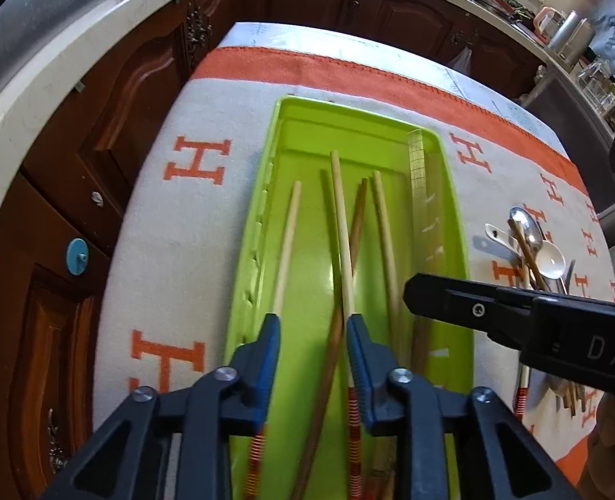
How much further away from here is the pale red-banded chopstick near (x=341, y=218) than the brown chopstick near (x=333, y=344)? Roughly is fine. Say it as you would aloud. twenty-six millimetres
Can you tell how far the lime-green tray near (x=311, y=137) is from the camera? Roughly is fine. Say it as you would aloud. one hundred eighty-seven millimetres
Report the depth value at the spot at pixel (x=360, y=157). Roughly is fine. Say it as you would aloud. one hundred ninety-nine millimetres
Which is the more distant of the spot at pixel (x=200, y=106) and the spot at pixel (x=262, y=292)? the spot at pixel (x=200, y=106)
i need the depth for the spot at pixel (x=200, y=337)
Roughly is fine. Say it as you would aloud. one hundred forty-two millimetres
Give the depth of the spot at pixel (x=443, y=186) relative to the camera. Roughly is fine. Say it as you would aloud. one hundred sixty-two millimetres
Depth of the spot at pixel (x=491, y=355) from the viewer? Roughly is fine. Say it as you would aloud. one hundred sixty-five millimetres
